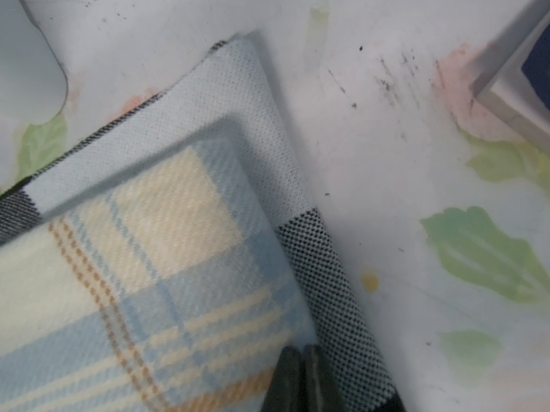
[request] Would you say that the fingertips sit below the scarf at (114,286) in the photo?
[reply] Yes
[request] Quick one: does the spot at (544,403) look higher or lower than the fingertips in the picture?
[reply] Lower
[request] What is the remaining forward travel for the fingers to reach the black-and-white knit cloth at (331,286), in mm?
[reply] 20 mm
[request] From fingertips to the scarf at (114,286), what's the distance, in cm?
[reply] 7.1 cm
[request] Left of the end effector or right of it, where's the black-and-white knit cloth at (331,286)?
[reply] Right
